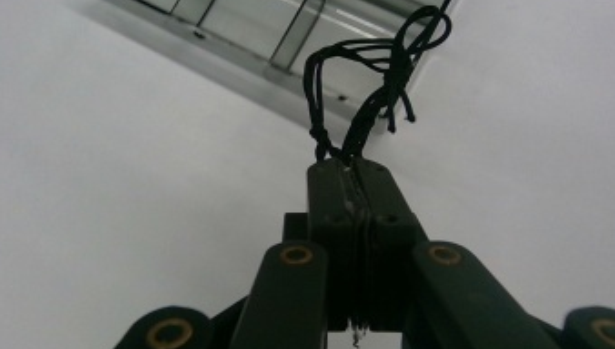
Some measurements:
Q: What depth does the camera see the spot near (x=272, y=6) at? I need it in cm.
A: approx. 21.4 cm
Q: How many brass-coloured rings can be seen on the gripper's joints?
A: Four
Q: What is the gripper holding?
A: A knotted black cord
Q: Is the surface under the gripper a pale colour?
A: Yes, the surface is pale, a whitish grey.
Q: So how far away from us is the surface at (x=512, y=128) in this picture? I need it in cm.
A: approx. 18.9 cm
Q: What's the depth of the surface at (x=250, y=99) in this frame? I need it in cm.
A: approx. 21.1 cm
